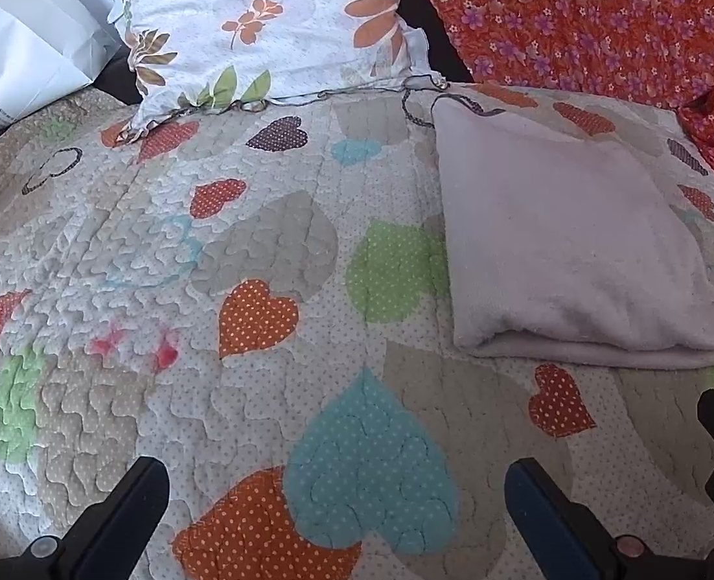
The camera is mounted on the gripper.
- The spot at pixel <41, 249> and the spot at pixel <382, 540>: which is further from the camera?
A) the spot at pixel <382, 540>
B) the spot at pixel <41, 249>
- B) the spot at pixel <41, 249>
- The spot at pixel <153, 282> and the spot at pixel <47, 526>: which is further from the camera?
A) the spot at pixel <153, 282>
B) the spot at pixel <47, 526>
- A) the spot at pixel <153, 282>
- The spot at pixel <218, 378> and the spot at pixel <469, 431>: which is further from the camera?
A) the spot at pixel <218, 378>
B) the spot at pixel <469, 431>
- A) the spot at pixel <218, 378>
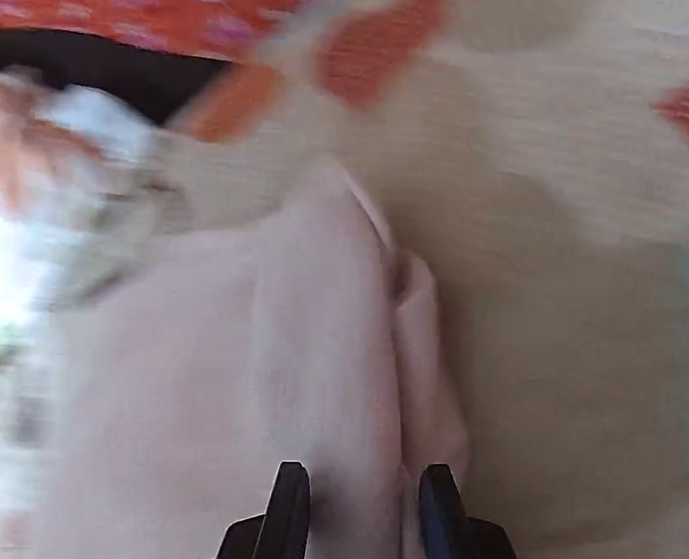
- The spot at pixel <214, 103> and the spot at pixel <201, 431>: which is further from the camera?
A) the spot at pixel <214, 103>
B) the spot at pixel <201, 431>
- A) the spot at pixel <214, 103>
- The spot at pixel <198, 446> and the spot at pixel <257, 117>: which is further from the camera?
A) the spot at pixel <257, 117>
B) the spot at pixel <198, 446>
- A) the spot at pixel <257, 117>
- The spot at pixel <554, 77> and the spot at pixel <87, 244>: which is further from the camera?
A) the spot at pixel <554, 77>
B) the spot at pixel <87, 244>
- B) the spot at pixel <87, 244>
